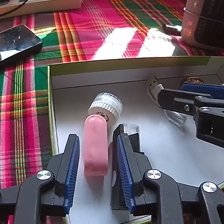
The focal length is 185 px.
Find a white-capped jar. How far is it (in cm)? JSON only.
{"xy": [105, 106], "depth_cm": 15.3}
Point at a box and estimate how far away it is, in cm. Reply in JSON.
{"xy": [160, 64], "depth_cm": 20.0}
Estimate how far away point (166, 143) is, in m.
0.165
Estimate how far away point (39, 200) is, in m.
0.064
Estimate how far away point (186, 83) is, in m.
0.176
